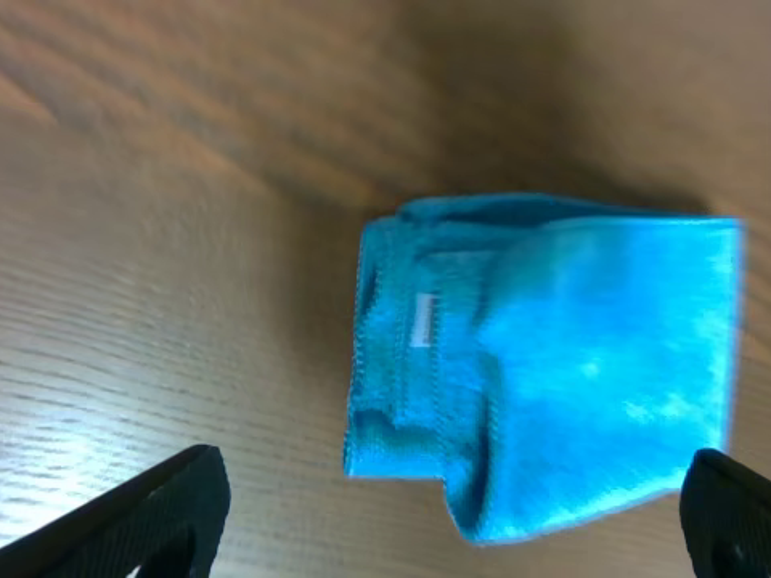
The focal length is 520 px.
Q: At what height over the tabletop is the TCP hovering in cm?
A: 11.4 centimetres
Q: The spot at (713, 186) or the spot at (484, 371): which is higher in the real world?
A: the spot at (484, 371)
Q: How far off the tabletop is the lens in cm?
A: 20.3 centimetres
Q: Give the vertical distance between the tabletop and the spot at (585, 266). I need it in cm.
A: 4.0 centimetres
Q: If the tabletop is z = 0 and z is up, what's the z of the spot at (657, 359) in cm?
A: 4.0 centimetres
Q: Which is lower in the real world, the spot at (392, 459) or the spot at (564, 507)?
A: the spot at (392, 459)
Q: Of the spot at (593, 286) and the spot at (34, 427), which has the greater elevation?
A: the spot at (593, 286)
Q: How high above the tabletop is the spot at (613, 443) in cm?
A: 3.9 centimetres
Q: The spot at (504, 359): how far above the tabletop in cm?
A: 3.9 centimetres
